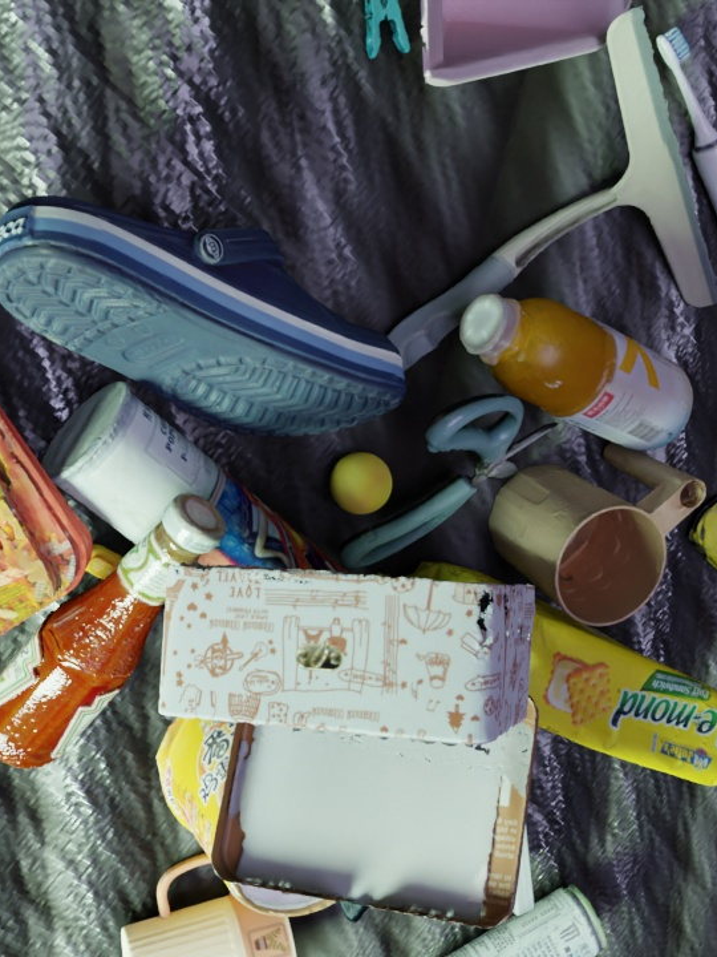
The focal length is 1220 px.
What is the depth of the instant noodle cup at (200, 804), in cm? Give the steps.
Edge pixels: (176, 718), (290, 917)
True span across the view ≈ 15.0 cm
Span in pixels = √((290 − 176)² + (917 − 718)²) = 229 px
Depth = focal length × true span ÷ span in pixels = 1220 × 15.0 ÷ 229 = 79.9 cm
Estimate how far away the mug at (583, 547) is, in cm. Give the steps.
Edge pixels: (496, 494), (660, 582)
True span across the view ≈ 12.7 cm
Span in pixels = √((660 − 496)² + (582 − 494)²) = 186 px
Depth = focal length × true span ÷ span in pixels = 1220 × 12.7 ÷ 186 = 83.3 cm
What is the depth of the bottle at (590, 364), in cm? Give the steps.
Edge pixels: (463, 314), (688, 421)
True span across the view ≈ 16.1 cm
Span in pixels = √((688 − 463)² + (421 − 314)²) = 249 px
Depth = focal length × true span ÷ span in pixels = 1220 × 16.1 ÷ 249 = 78.9 cm
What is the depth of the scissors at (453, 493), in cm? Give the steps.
Edge pixels: (339, 557), (521, 403)
True span across the view ≈ 15.3 cm
Span in pixels = √((521 − 339)² + (557 − 403)²) = 238 px
Depth = focal length × true span ÷ span in pixels = 1220 × 15.3 ÷ 238 = 78.4 cm
